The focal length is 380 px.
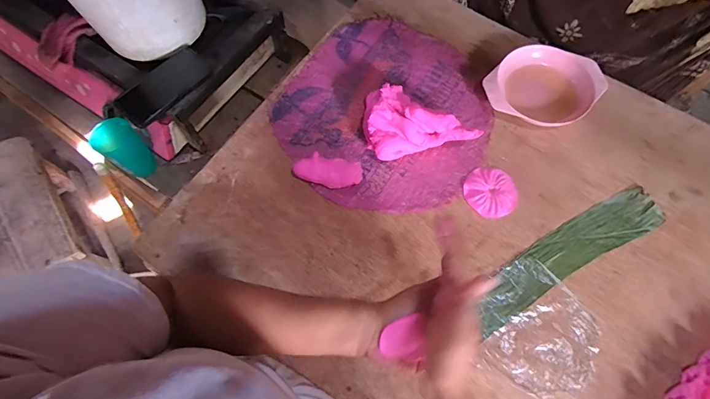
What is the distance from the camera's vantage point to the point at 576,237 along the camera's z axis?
1.764 feet

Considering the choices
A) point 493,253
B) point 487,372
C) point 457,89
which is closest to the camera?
point 487,372

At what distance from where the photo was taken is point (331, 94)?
60.6 cm

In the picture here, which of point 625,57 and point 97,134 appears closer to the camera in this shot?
point 625,57

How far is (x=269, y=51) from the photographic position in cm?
88.1

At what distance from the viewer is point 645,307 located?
505 mm

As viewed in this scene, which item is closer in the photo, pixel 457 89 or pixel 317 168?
pixel 317 168

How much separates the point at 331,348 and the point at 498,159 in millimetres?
370

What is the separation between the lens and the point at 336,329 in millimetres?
394

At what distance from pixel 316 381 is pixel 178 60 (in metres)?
0.59

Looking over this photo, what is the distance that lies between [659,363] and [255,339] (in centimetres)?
49.6

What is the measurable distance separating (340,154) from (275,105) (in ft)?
0.43

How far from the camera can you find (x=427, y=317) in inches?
15.21

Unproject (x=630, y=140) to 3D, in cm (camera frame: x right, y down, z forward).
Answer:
(42.9, -9.1, 59.6)

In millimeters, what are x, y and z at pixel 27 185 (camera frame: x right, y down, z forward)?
(-1062, -47, 1243)

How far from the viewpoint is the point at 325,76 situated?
0.62 meters

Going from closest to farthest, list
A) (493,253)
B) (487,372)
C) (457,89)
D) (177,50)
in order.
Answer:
1. (487,372)
2. (493,253)
3. (457,89)
4. (177,50)

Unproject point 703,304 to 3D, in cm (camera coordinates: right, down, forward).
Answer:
(45.8, 13.8, 50.3)

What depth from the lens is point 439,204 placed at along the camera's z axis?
54.7 centimetres

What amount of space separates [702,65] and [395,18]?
463mm

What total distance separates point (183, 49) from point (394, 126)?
0.43m

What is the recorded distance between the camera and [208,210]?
529mm

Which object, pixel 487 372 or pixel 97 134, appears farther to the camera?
pixel 97 134
